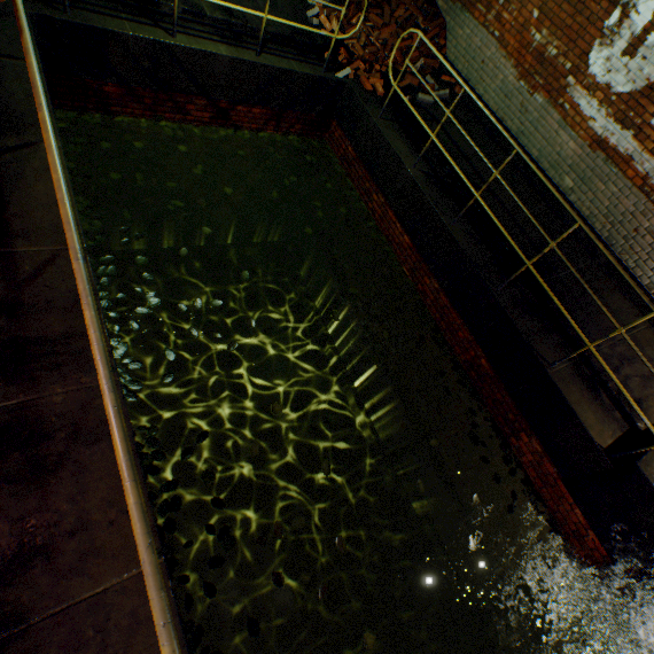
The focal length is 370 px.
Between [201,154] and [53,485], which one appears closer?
[53,485]

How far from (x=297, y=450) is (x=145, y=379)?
11.4 feet

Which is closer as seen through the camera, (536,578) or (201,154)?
(536,578)

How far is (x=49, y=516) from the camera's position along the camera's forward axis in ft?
7.08

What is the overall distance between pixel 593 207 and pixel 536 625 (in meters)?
6.86

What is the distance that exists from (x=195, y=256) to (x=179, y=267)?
0.48 meters

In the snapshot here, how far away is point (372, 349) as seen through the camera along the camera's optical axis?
7781 mm

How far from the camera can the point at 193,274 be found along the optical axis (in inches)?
353

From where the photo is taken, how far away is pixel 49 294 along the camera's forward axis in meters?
2.84

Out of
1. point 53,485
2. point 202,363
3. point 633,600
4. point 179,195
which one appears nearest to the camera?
point 53,485

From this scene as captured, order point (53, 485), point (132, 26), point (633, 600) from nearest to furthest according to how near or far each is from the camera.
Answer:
point (53, 485) → point (633, 600) → point (132, 26)

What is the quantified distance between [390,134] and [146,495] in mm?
6413

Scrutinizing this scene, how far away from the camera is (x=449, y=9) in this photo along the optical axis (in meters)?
7.44

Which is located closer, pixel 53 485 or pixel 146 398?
pixel 53 485

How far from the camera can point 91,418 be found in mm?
2504

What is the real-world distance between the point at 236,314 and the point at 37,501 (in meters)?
7.25

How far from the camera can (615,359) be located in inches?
204

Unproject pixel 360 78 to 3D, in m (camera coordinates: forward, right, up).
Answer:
(7.02, 0.64, 4.65)

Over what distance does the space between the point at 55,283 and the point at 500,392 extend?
5.46 m

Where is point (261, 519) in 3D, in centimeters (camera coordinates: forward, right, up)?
(710, -128, -377)

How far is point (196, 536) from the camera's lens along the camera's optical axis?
6.29 metres

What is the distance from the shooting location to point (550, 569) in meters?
4.55

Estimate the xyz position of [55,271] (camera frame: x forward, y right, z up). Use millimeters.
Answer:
(2948, -2129, 431)
